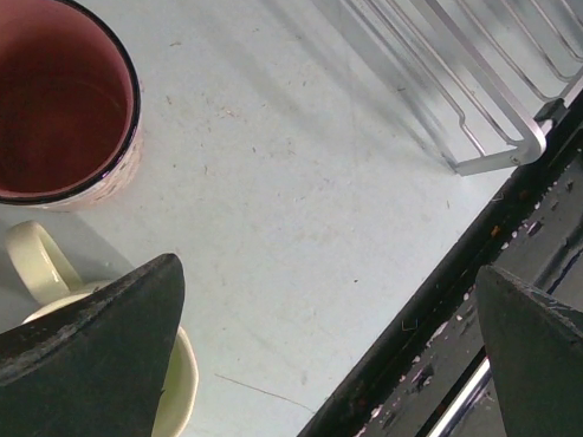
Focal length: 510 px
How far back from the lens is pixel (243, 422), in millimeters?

343

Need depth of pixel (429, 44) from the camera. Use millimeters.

376

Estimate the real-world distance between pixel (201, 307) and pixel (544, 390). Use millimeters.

264

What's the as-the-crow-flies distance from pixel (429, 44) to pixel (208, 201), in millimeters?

203

